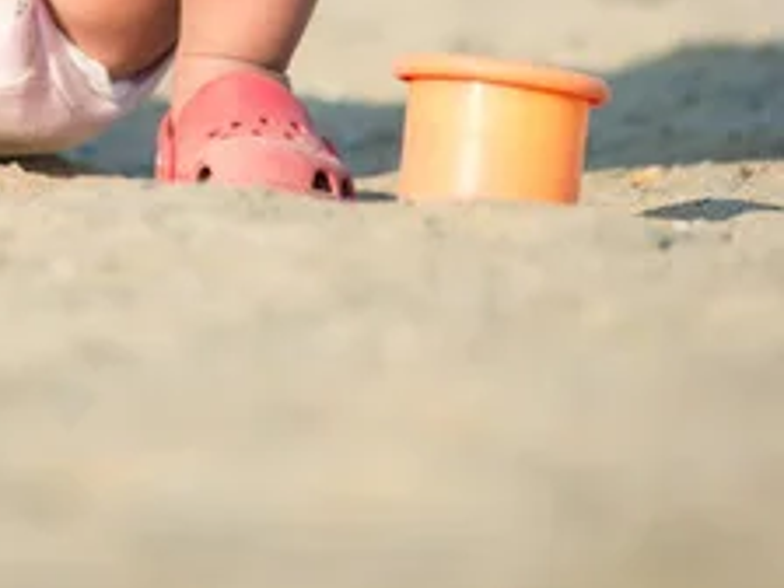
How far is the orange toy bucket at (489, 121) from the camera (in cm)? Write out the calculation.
Edge pixels: (404, 99), (607, 99)
Physical size ≈ 20.8 cm
Apparent size = 607 - 404 = 203 px
Focal length ≈ 5840 px
Depth = focal length × physical size / apparent size = 5840 × 20.8 / 203 = 598.4 cm
